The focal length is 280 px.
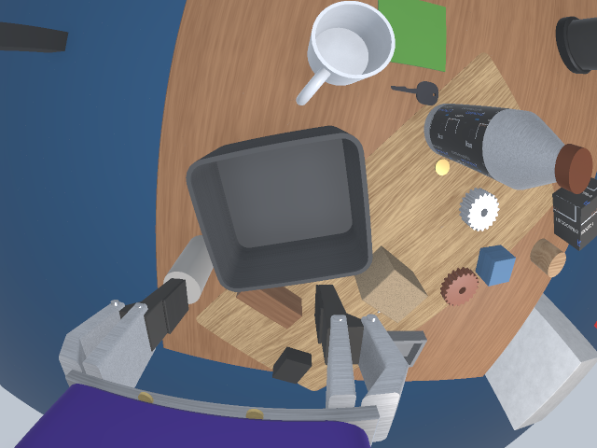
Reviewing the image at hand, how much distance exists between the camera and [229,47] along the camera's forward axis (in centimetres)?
25.3

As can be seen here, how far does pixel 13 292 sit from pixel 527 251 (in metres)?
2.935

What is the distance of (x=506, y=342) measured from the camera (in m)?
0.445

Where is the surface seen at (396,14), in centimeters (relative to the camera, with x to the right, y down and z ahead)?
(10.5, -22.4, 23.4)

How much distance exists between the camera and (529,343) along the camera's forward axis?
42.42 inches

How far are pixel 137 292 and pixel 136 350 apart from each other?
5.038ft

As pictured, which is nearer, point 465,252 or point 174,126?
point 174,126

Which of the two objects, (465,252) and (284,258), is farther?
(465,252)

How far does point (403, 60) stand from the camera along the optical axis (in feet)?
0.839

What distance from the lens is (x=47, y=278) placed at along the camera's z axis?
4.433 feet

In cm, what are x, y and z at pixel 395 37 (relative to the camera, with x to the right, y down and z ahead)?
(10.4, -19.8, 24.6)

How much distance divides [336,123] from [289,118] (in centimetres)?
5.0

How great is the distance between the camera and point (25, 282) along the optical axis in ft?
4.515

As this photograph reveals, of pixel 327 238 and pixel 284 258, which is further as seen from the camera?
pixel 327 238

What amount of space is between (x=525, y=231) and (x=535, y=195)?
2.34 inches

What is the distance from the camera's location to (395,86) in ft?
0.878

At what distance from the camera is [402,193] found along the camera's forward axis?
0.319m
